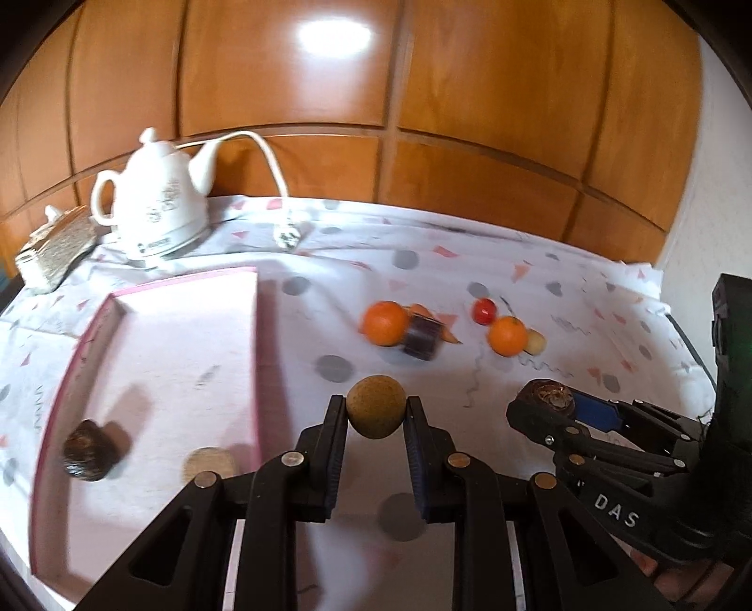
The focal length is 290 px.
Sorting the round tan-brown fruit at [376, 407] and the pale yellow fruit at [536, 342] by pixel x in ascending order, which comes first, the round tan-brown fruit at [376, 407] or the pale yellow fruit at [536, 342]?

The round tan-brown fruit

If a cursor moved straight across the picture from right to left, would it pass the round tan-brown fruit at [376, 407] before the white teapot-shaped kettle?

Yes

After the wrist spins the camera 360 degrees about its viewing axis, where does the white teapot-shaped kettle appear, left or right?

Left

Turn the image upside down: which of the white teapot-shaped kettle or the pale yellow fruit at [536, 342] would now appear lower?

The white teapot-shaped kettle

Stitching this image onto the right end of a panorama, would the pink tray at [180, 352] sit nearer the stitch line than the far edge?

Yes

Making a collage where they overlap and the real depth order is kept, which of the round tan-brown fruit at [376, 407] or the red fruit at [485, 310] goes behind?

The red fruit

